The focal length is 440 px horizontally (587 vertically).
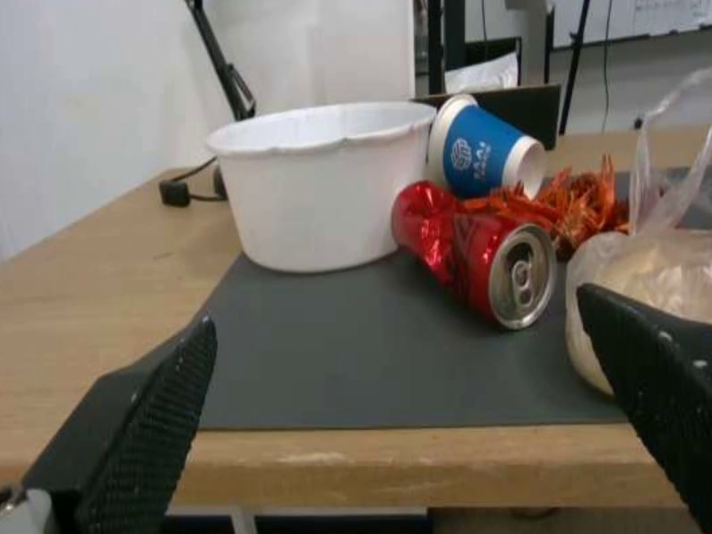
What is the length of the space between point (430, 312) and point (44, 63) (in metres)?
0.908

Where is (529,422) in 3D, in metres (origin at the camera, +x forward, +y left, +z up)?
(0.214, -0.086, -0.058)

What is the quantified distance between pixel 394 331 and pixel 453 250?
0.060 meters

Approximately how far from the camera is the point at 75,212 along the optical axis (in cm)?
93.0

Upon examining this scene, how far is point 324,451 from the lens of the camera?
214mm

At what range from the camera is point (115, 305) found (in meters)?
0.393

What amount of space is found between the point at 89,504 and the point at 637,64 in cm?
314.6

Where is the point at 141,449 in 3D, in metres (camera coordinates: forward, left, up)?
(0.078, 0.039, -0.025)

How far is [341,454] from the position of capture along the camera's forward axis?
210mm

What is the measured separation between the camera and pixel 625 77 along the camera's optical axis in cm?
257.8

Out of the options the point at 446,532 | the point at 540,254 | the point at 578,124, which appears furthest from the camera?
the point at 578,124

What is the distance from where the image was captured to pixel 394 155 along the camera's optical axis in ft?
1.192

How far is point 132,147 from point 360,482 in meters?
0.850

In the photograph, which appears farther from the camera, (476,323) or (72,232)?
(72,232)

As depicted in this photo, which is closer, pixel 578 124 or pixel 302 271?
pixel 302 271

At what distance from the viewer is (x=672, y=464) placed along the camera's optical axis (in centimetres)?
8.4

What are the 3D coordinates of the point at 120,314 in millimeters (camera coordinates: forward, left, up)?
(375, 204, -31)

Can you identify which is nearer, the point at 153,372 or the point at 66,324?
the point at 153,372

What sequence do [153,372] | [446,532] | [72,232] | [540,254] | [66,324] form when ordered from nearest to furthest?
[153,372], [540,254], [66,324], [72,232], [446,532]

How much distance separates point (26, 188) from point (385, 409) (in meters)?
1.015

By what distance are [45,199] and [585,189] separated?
3.361 feet

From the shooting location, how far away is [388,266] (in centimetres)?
38.8

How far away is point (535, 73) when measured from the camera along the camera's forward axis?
2.613 meters
